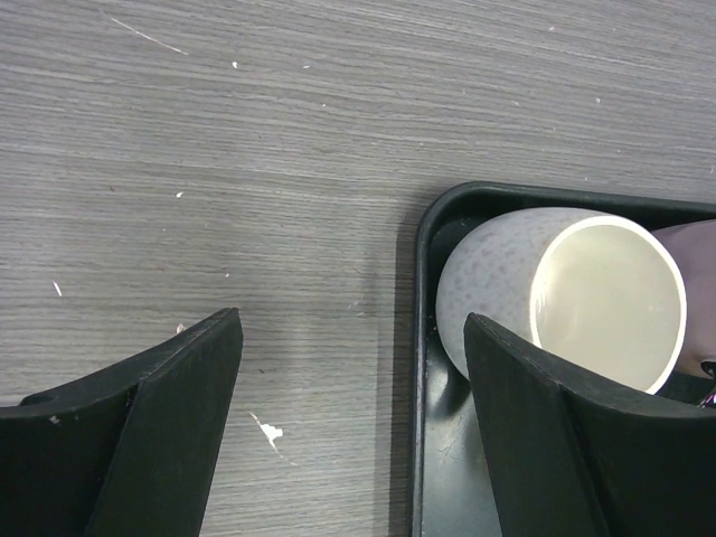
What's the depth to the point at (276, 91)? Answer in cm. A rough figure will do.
23
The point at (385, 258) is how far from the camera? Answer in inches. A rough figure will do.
9
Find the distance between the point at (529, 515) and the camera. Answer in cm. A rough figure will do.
9
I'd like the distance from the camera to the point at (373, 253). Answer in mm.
237
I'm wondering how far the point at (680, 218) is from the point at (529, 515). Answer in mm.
258
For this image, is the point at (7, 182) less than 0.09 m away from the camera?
No.
